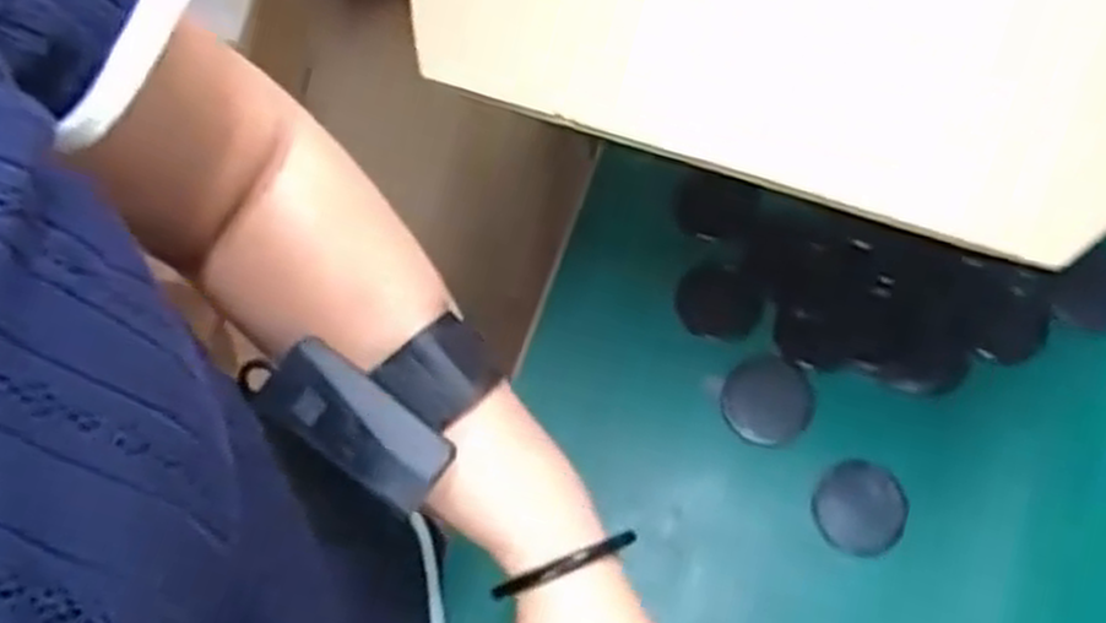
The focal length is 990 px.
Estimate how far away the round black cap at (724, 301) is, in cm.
59.1
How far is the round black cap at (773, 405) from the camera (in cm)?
56.9
